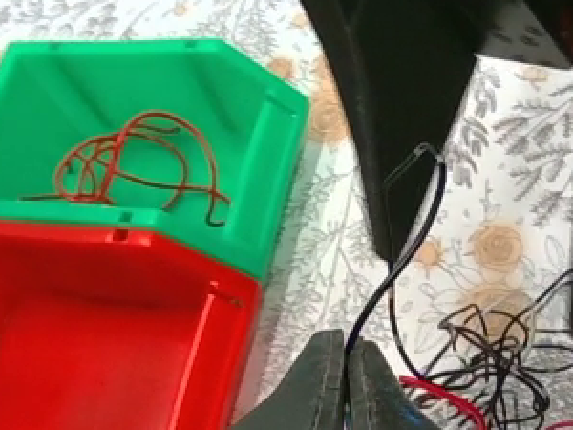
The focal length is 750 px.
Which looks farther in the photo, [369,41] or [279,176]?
[279,176]

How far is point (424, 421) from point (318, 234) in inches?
13.49

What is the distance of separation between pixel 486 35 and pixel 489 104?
0.216 meters

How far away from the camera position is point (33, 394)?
17.13 inches

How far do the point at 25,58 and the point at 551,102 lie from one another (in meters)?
0.314

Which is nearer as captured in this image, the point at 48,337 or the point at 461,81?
the point at 461,81

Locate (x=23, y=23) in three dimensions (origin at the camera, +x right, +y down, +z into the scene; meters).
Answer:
(-0.203, -0.148, 0.612)

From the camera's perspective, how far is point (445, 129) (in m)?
0.256

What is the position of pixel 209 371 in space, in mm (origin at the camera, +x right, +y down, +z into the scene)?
(-37, 77, 369)

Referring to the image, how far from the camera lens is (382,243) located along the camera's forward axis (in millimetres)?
251

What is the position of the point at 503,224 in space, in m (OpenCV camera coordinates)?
(0.120, 0.005, 0.406)

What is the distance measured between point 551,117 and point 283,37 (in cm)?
19.3

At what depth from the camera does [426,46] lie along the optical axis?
23.9 cm

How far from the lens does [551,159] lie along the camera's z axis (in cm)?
41.7

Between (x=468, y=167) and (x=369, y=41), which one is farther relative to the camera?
(x=468, y=167)

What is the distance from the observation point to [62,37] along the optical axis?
23.26 inches

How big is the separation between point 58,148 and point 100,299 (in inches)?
4.40

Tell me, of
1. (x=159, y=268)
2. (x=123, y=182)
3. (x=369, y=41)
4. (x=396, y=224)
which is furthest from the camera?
(x=123, y=182)

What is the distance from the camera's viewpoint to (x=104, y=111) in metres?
0.501

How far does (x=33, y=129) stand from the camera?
18.93 inches

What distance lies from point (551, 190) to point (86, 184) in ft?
0.958

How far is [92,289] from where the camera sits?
0.437 m

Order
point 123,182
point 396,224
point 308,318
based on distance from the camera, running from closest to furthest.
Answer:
point 396,224
point 308,318
point 123,182
